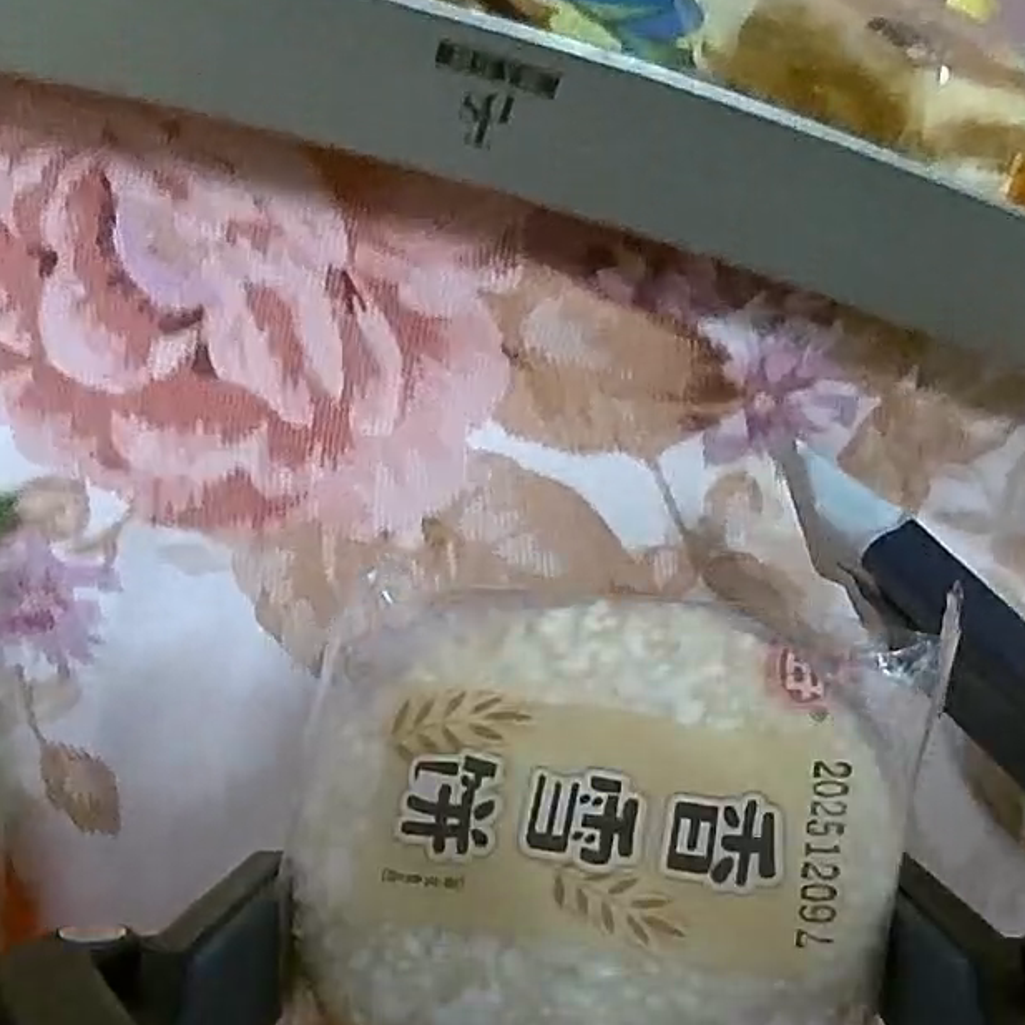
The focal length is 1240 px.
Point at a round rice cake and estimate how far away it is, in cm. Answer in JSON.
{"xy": [595, 876], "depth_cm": 12.6}
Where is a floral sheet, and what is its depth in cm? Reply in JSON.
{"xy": [171, 319], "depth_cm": 26.6}
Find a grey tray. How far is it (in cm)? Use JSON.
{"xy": [404, 103], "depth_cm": 22.4}
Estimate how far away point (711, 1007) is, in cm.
12.0
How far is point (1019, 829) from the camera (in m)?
0.270
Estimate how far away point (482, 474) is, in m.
0.283
